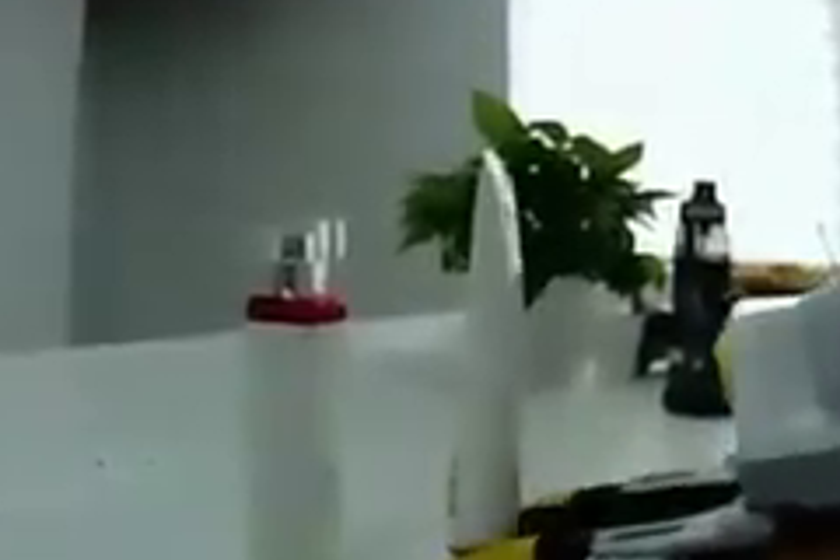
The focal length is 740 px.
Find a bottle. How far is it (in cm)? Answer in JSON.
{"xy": [295, 323], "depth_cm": 32.1}
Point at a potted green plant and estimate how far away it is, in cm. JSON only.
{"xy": [582, 208], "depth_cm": 89.4}
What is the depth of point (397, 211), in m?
2.65
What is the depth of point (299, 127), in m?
2.90
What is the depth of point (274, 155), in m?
2.98
